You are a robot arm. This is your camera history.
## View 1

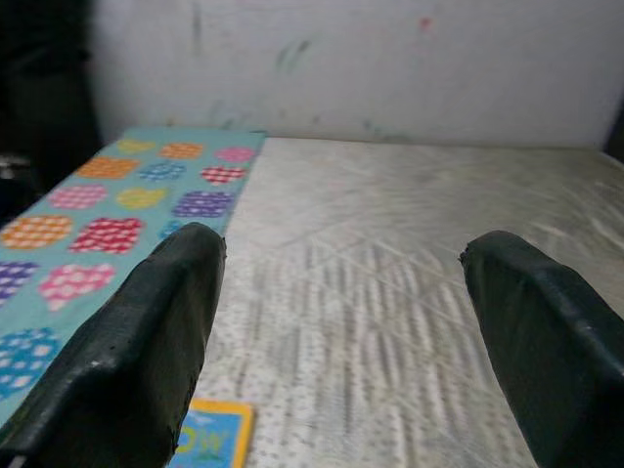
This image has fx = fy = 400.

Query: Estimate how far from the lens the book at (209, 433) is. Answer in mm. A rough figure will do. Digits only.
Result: 497
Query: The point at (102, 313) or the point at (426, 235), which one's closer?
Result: point at (102, 313)
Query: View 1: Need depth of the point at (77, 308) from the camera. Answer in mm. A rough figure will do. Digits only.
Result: 668
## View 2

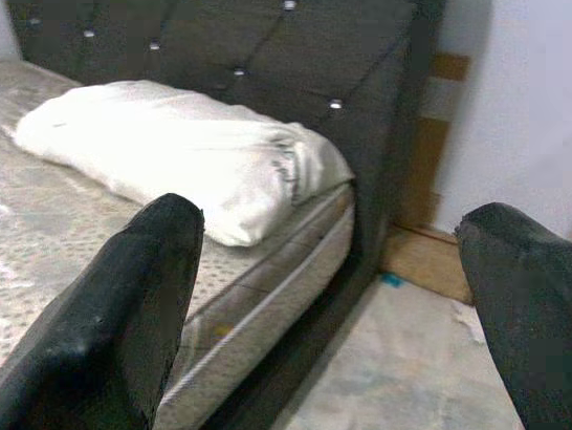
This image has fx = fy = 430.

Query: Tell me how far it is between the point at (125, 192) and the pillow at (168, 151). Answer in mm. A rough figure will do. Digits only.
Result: 131
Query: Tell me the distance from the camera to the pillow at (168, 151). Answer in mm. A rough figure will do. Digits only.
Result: 759
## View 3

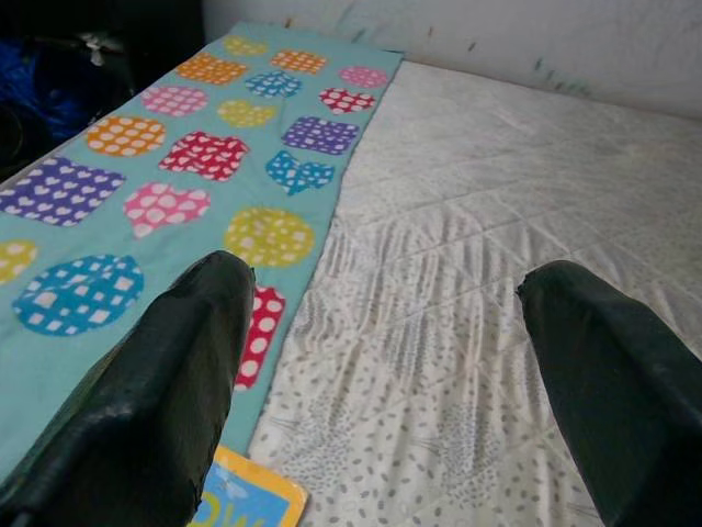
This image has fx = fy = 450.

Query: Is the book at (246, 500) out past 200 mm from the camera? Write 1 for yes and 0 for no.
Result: 1
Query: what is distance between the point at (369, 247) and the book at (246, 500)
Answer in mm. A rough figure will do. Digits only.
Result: 379
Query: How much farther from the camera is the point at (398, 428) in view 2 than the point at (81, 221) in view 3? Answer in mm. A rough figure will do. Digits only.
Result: 284
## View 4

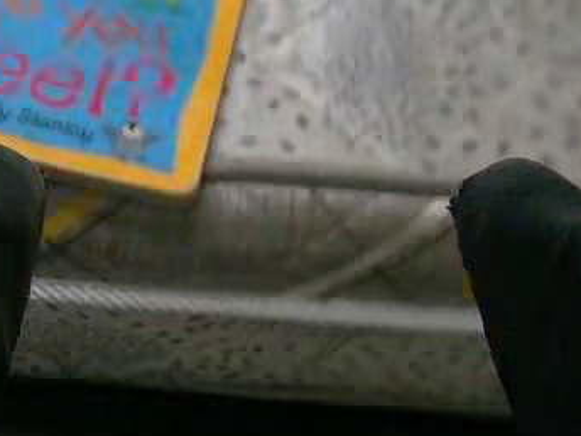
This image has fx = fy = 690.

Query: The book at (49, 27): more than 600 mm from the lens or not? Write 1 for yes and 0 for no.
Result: 0
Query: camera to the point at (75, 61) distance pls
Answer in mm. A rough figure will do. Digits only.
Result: 312
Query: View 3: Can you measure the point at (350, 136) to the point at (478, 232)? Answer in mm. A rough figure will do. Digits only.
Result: 345
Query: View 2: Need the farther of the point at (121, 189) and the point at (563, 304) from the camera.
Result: point at (121, 189)
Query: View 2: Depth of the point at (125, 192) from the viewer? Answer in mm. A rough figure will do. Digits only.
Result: 814
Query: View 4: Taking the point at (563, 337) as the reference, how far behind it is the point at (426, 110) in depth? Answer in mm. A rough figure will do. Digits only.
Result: 274
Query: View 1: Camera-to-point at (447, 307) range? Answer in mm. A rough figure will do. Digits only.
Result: 708
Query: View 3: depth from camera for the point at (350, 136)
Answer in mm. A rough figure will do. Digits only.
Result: 908
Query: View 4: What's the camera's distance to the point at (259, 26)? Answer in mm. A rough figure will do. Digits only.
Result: 365
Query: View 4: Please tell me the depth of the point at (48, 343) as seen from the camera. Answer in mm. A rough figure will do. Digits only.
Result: 376
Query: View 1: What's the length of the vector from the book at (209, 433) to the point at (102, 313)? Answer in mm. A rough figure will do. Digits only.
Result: 502
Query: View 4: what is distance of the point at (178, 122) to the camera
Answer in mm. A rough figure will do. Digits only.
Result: 306
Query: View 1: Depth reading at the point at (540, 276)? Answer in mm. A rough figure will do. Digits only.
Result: 74
